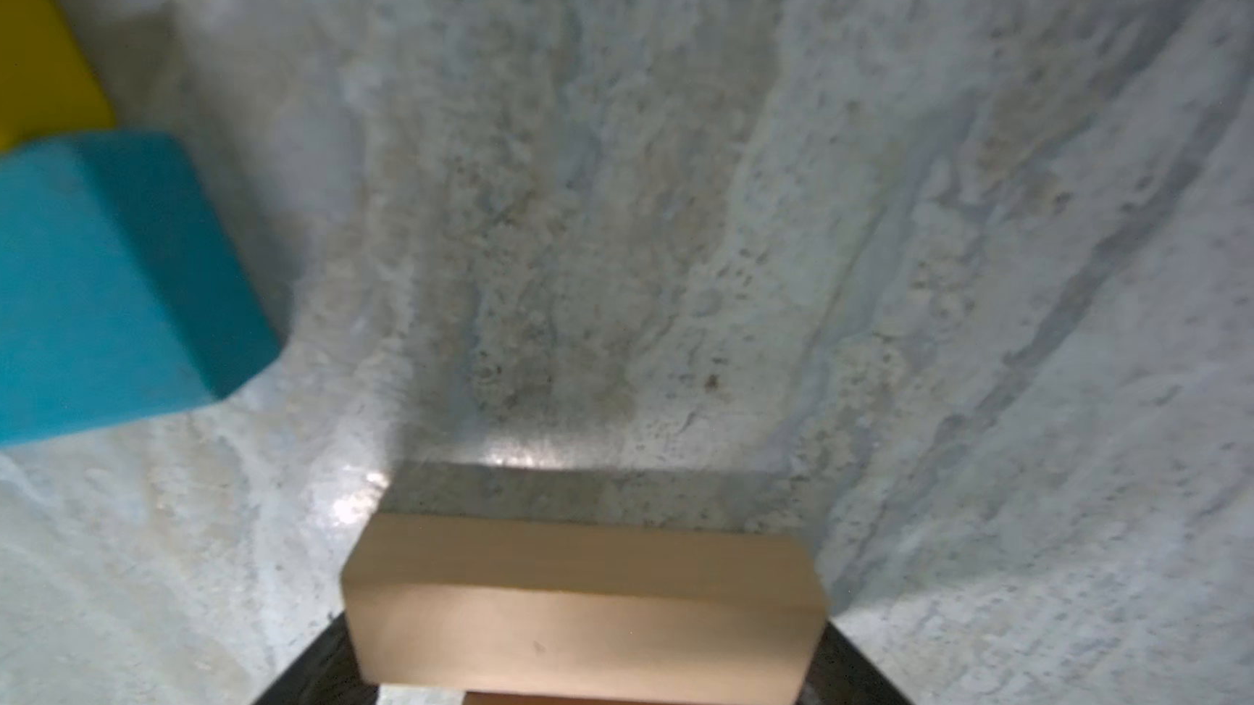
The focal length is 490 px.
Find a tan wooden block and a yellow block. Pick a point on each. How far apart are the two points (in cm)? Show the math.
Tan wooden block: at (503, 606), depth ≈ 7.4 cm
Yellow block: at (24, 93), depth ≈ 5.0 cm
Offset across the image ≈ 7.5 cm
Depth offset = 7.4 - 5.0 = 2.4 cm
Total distance = sqrt(offset across the image^2 + depth offset^2) = sqrt(7.5^2 + 2.4^2) = 7.9 cm
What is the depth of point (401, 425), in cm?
8.0
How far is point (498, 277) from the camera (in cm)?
7.0
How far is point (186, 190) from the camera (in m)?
0.06
